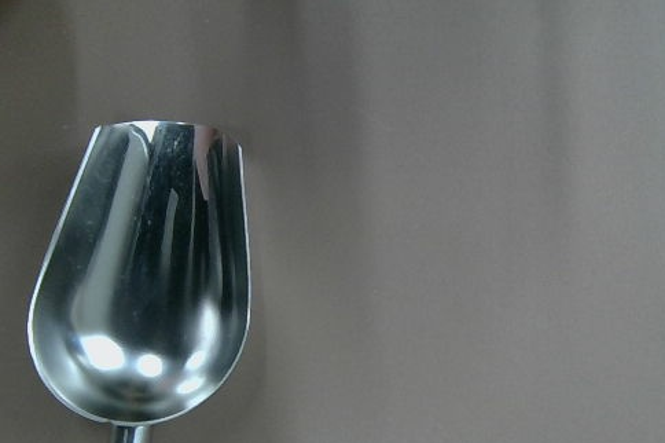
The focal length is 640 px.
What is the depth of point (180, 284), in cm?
29.2
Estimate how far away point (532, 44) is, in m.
0.32
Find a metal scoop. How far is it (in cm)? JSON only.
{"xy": [138, 325], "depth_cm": 28.8}
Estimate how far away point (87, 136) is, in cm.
32.0
